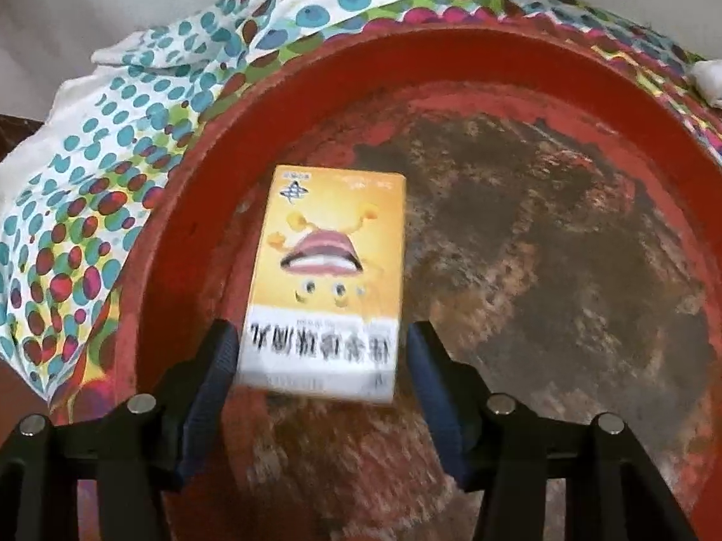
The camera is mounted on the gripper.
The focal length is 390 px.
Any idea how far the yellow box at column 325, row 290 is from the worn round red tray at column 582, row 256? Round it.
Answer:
13 cm
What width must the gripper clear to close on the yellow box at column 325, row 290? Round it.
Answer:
5 cm or so.
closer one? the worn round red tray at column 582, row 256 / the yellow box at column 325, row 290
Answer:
The yellow box is the nearer one.
